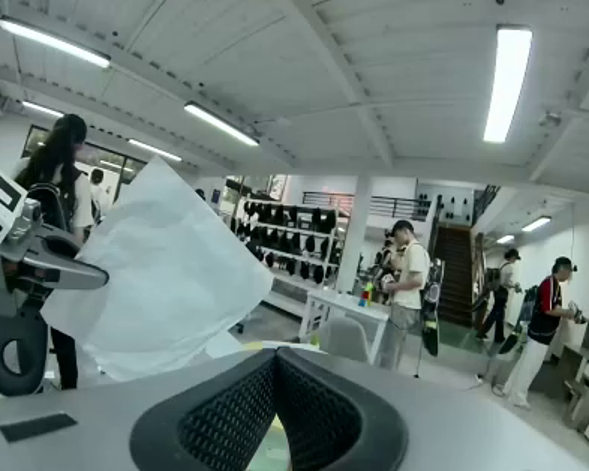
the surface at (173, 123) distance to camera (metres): 3.51
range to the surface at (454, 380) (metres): 2.17
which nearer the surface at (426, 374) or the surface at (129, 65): surface at (129, 65)
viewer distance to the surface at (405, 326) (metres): 1.81
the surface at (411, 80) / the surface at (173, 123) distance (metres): 3.75
